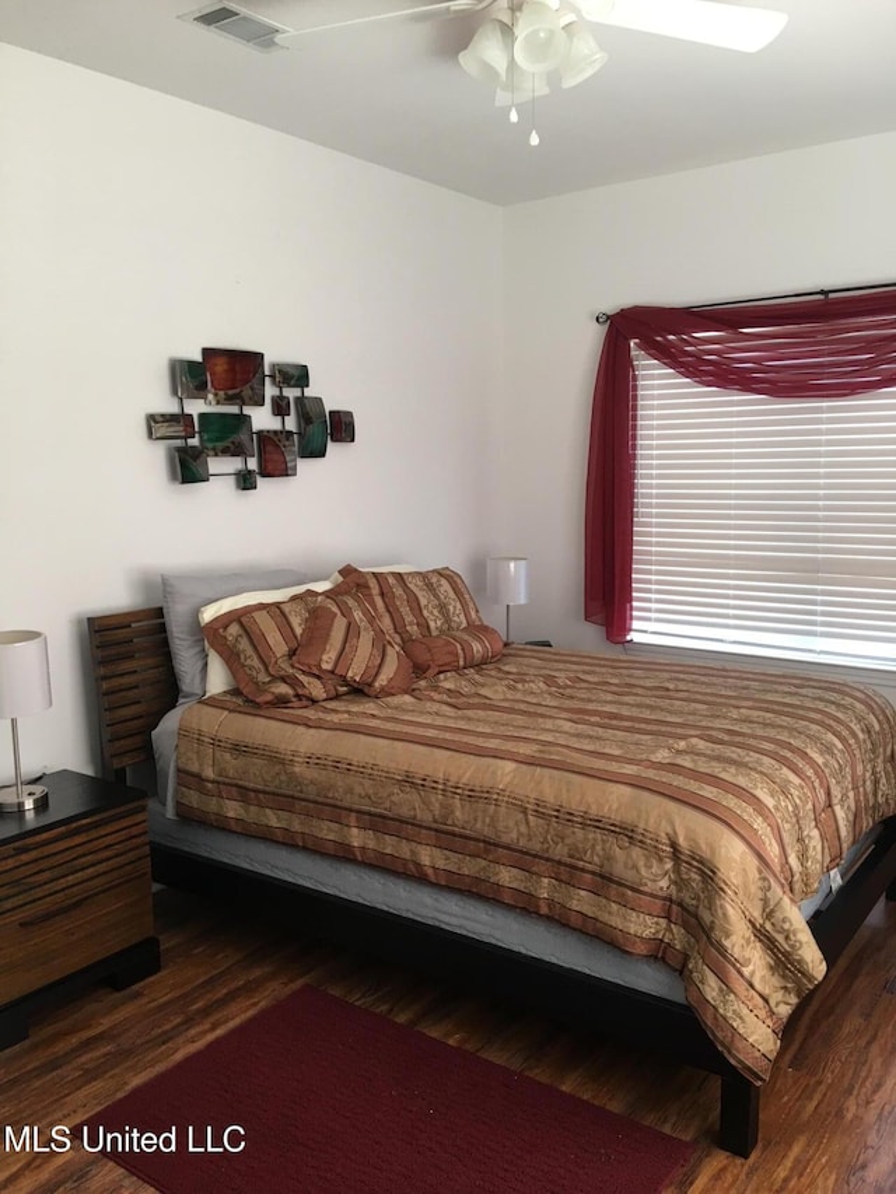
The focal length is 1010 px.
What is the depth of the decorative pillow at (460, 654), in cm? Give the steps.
Endpoints: (409, 660), (503, 640)
Real size ≈ 34.4 cm
Size in pixels = √((503 − 409)² + (660 − 640)²) = 96 px
Distance from the camera = focal length × real size / size in pixels = 1010 × 34.4 / 96 = 361.9 cm
